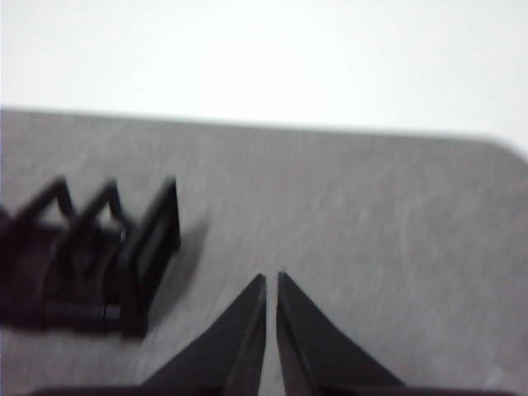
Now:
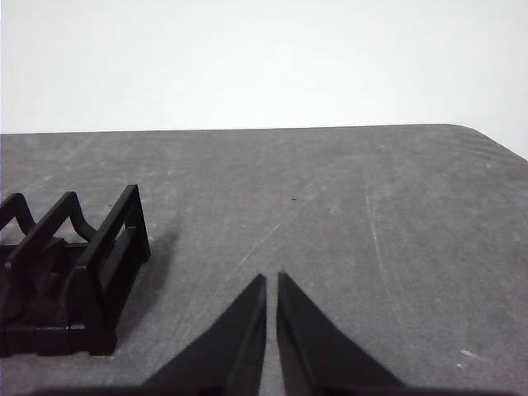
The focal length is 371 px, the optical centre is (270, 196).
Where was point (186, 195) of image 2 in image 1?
[217, 187]
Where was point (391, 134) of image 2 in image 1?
[424, 142]
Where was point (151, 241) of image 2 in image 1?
[182, 230]
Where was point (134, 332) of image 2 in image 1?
[165, 319]
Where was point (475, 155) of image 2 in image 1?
[510, 172]
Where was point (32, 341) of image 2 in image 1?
[68, 319]
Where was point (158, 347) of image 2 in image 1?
[188, 336]
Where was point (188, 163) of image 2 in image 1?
[219, 154]
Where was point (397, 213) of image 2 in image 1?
[427, 224]
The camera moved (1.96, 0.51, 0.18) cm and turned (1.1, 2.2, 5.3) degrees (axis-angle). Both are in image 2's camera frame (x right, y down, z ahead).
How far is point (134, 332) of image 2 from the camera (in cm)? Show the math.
Match in image 1: (165, 319)
Lens distortion: small
Corrected for the turn = (165, 319) rotated by (-1.1, -2.2, -5.3) degrees = (161, 338)
Parallax in x = 161 - 134 = 27 px
Pixels from centre = 161 - 270 = -109 px
Depth = (focal length * move right - pixels from centre * move ahead) / parallax = (371 * 1.96 - (-109) * 0.18) / 27 = (727.16 - (-19.62)) / 27 = 746.78 / 27 = 27.7 cm
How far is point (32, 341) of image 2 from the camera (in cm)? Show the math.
Match in image 1: (68, 319)
Lens distortion: small
Corrected for the turn = (68, 319) rotated by (-1.1, -2.2, -5.3) degrees = (61, 349)
Parallax in x = 61 - 32 = 29 px
Pixels from centre = 61 - 270 = -209 px
Depth = (focal length * move right - pixels from centre * move ahead) / parallax = (371 * 1.96 - (-209) * 0.18) / 29 = (727.16 - (-37.62)) / 29 = 764.78 / 29 = 26.4 cm
